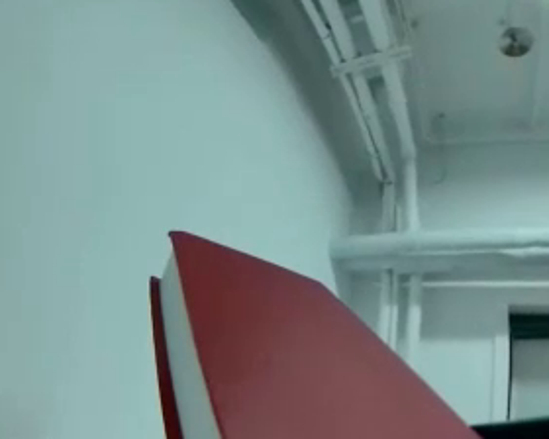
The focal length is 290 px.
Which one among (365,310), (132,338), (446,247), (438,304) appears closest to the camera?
(132,338)

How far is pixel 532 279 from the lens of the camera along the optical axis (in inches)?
59.48

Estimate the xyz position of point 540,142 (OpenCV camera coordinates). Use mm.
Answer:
(1905, -735, 1798)

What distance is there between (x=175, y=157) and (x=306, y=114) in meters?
1.054

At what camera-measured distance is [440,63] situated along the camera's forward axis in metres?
1.891

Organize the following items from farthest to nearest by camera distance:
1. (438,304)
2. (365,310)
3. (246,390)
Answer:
(365,310)
(438,304)
(246,390)

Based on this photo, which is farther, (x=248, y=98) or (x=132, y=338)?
(x=248, y=98)

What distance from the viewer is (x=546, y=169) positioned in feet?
5.488

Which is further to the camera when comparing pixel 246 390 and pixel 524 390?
pixel 524 390

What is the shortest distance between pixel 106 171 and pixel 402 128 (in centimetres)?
164.2

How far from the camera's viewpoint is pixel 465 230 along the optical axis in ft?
4.719

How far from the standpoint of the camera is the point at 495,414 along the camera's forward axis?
1209 mm

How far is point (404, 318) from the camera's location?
173.1cm

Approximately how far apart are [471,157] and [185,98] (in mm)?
1987

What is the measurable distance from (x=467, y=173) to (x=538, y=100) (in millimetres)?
776

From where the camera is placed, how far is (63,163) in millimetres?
646

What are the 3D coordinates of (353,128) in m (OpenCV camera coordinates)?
(0.570, -0.697, 2.244)

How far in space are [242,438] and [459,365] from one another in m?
2.018

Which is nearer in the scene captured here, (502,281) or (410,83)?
(502,281)

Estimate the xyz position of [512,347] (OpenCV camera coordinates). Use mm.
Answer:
(1639, 772, 1508)

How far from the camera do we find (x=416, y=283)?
1.743 meters

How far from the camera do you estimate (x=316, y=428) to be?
7.7 centimetres

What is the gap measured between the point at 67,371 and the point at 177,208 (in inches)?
20.95
